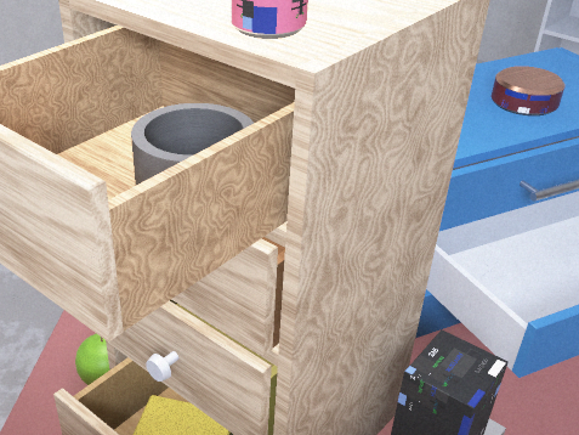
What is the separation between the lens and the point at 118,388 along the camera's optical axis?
0.805m

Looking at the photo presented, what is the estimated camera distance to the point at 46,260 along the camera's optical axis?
430mm

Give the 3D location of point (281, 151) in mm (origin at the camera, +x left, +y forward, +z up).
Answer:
(6, 499, 45)

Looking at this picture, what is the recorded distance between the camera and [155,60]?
2.158ft

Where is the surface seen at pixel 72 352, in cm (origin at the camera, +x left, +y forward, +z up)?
(29.7, 95.2, -18.5)

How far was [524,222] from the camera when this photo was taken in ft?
3.447

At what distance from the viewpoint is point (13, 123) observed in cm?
55.7

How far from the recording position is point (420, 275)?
763mm

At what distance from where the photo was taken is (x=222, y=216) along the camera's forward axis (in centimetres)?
47.3

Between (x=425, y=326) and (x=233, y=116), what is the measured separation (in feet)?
1.751

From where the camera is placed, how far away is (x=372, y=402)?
2.651 feet

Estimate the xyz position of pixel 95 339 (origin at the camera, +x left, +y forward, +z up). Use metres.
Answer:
(0.245, 0.882, -0.154)

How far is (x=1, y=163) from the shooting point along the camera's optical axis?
0.412 metres
